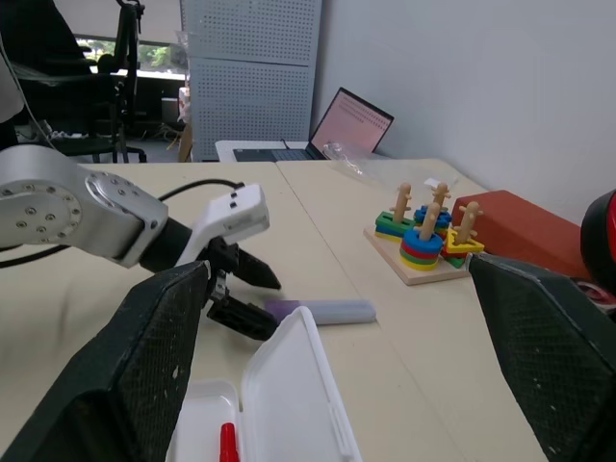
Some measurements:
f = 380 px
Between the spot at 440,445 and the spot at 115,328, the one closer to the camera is the spot at 115,328.
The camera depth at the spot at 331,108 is 128.2 centimetres.
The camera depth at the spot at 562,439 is 6.7 centimetres.
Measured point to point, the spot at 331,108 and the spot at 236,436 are 116.7 centimetres apart.
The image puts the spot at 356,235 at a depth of 55.0 centimetres.
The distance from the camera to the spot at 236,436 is 26.8 centimetres.
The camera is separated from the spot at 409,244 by 47.5 centimetres.
